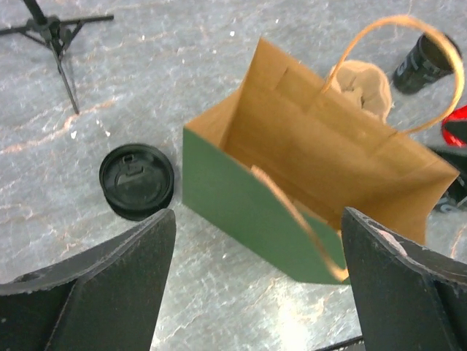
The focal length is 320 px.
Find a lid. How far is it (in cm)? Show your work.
Location: (136, 173)
Edge pixels: (105, 196), (169, 162)
Span in the image = sqrt((169 - 105)**2 + (196 - 162)**2) = 72 px
Physical span ~ 9.2 cm
Depth = focal length * physical span / span in the image = 320 * 9.2 / 72 = 40.9 cm
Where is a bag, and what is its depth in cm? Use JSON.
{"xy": [334, 161], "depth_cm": 34.7}
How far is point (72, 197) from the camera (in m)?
0.446
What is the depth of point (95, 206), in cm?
45.0
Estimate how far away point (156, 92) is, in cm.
52.0
